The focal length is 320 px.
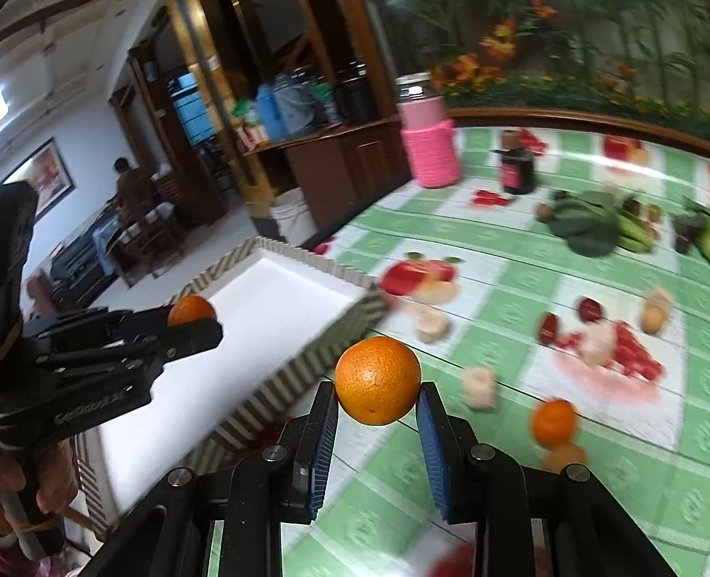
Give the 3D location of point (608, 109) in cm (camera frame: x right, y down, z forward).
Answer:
(90.0, -68.1, 74.8)

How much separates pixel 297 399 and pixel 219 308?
184mm

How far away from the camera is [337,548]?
0.143 meters

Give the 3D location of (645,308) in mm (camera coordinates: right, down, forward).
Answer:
(232, 11, 177)

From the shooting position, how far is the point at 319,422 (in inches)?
3.58

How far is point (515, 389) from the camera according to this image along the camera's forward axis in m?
0.194

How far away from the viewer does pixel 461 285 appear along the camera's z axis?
11.53 inches

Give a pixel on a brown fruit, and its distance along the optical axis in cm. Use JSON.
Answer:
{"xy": [564, 457], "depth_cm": 12.7}

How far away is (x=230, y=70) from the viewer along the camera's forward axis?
1.593 meters

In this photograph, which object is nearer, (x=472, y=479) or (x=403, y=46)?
(x=472, y=479)

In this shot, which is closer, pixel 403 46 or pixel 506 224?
pixel 506 224

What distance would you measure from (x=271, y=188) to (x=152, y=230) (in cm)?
159.6

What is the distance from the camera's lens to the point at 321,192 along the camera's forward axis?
167.1 cm

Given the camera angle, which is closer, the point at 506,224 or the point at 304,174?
the point at 506,224

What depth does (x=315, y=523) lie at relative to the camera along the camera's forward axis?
15.9 cm

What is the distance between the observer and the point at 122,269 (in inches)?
115.10

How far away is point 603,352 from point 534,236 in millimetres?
181

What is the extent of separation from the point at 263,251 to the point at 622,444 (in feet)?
1.420
